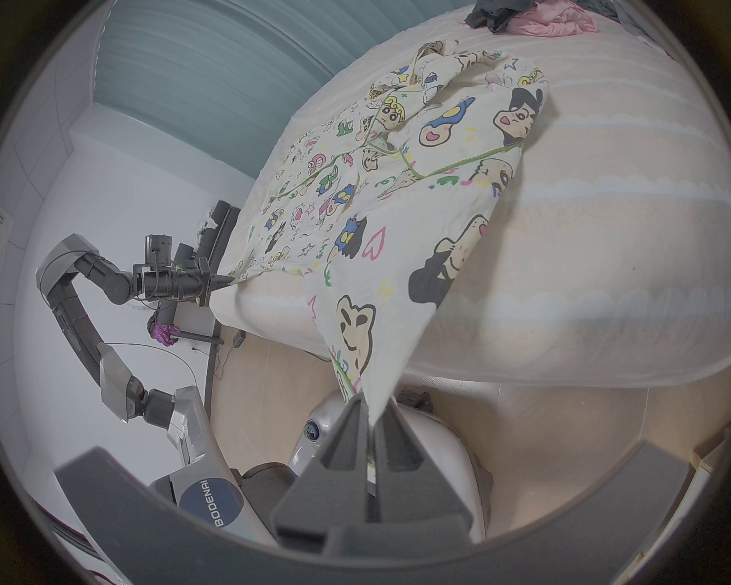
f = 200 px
Measured from the camera, is the spot at (196, 251) farther than the spot at (347, 128)? Return a boolean.
true
Measured from the camera, is the spot at (510, 413) farther than the spot at (243, 376)? Return a boolean.
false
Measured from the camera, is the spot at (240, 396) farther than the spot at (351, 130)? Return a boolean.
true
How far does the camera sit from the spot at (349, 268)? Use centimetres. Number only.
13
How far are the spot at (510, 413) and the spot at (349, 268) from each other? Use centimetres. Number only.
53
What is the true 3D distance from the spot at (196, 251) to the spot at (351, 130)? Use centimetres. Number only.
234
